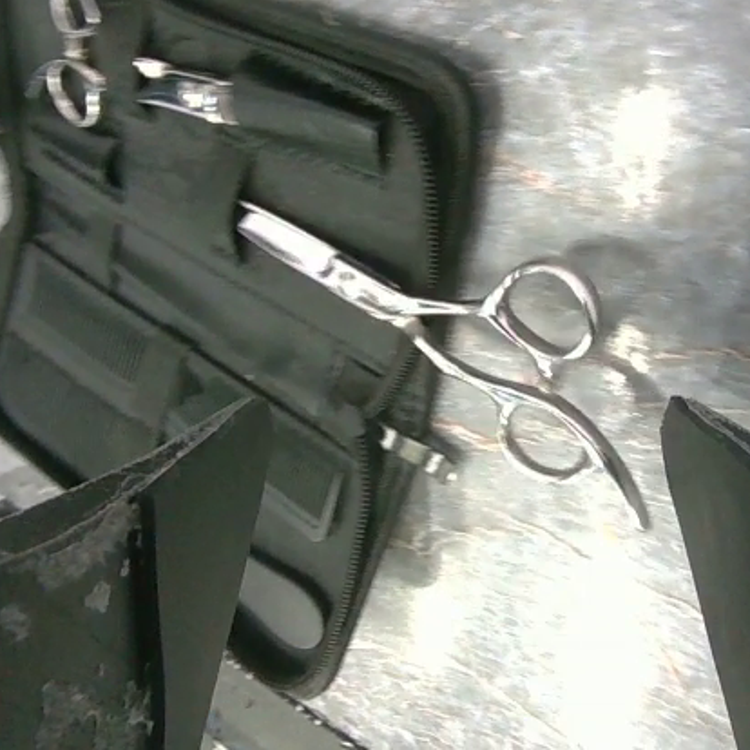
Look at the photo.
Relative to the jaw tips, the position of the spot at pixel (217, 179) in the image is higher.
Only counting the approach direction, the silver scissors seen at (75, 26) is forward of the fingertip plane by 5.9 in.
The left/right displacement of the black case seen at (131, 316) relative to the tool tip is 5.1 in to the left.
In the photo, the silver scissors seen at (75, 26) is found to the left of the gripper.
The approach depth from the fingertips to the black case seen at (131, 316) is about 3.7 in.
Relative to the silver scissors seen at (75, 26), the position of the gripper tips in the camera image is lower.
